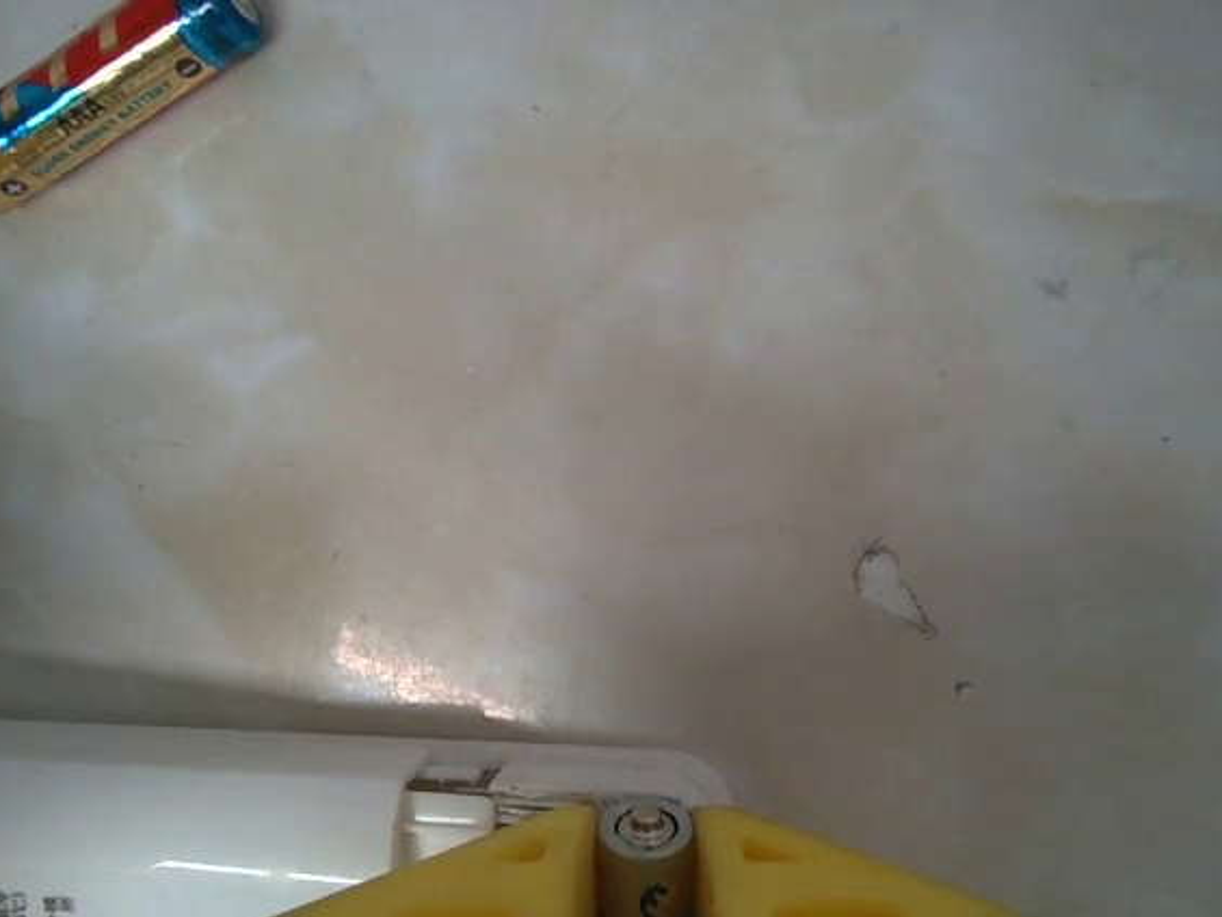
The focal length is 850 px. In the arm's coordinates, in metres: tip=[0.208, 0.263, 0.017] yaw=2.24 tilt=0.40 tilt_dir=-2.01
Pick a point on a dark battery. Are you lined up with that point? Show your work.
Dark battery: pixel (645, 896)
Going straight down, the gripper lands at: (646, 849)
Gap right in the image ≈ 0.001 m
Gap up in the image ≈ 0.000 m
Image right, in the arm's axes = (cos(yaw), sin(yaw)) = (cos(2.24), sin(2.24)) = (-0.620, 0.784)
Image up, in the arm's axes = (-sin(yaw), cos(yaw)) = (-0.784, -0.620)
Move = gap right × image right + gap up × image up = 0.001 × (-0.620, 0.784) + 0.000 × (-0.784, -0.620) = (-0.001, 0.001) m
New position = tip + move = (0.208, 0.263) + (-0.001, 0.001) = (0.207, 0.264) m
Distance to move = √((-0.001)² + 0.001²) = 0.001 m
Lined up (within 0.02 m)? 0.001 < 0.02, so yes
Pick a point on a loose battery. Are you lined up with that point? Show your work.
Loose battery: pixel (100, 98)
Going straight down, the gripper lands at: (646, 849)
Gap right in the image ≈ -0.062 m
Gap up in the image ≈ 0.084 m
Image right, in the arm's axes = (cos(yaw), sin(yaw)) = (cos(2.24), sin(2.24)) = (-0.620, 0.784)
Image up, in the arm's axes = (-sin(yaw), cos(yaw)) = (-0.784, -0.620)
Move = gap right × image right + gap up × image up = -0.062 × (-0.620, 0.784) + 0.084 × (-0.784, -0.620) = (-0.027, -0.101) m
New position = tip + move = (0.208, 0.263) + (-0.027, -0.101) = (0.181, 0.162) m
Distance to move = √((-0.027)² + (-0.101)²) = 0.105 m
Lined up (within 0.02 m)? 0.105 ≥ 0.02, so no
